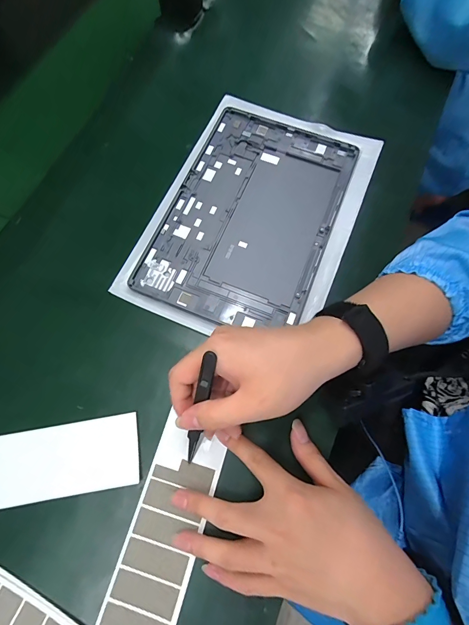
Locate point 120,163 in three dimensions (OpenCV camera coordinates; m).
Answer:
(-0.128, -0.167, 0.375)

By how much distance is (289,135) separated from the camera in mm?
397

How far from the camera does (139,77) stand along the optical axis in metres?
0.47

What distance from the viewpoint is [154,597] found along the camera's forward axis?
248 mm

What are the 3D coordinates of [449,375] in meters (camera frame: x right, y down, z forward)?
(0.237, 0.069, 0.367)

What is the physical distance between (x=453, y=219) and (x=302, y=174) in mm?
160

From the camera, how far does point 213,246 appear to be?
344mm

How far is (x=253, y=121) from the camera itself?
1.326 ft

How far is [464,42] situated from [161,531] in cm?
61.0

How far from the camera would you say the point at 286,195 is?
0.37 m

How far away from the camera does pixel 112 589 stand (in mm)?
250

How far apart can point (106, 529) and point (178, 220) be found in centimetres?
28.9

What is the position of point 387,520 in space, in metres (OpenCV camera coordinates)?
(0.154, 0.209, 0.334)

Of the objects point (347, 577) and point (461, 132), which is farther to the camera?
point (461, 132)

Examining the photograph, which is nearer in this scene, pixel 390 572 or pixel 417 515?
pixel 390 572

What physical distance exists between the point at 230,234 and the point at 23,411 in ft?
0.84

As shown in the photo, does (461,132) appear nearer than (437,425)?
No

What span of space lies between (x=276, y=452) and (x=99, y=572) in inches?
6.56

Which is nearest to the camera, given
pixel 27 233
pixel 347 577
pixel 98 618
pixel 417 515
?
pixel 347 577

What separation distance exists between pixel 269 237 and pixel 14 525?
0.34m

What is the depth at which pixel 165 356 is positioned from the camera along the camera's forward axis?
309 mm

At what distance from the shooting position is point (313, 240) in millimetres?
352

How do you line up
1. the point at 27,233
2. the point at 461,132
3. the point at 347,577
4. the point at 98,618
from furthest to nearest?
the point at 461,132
the point at 27,233
the point at 98,618
the point at 347,577
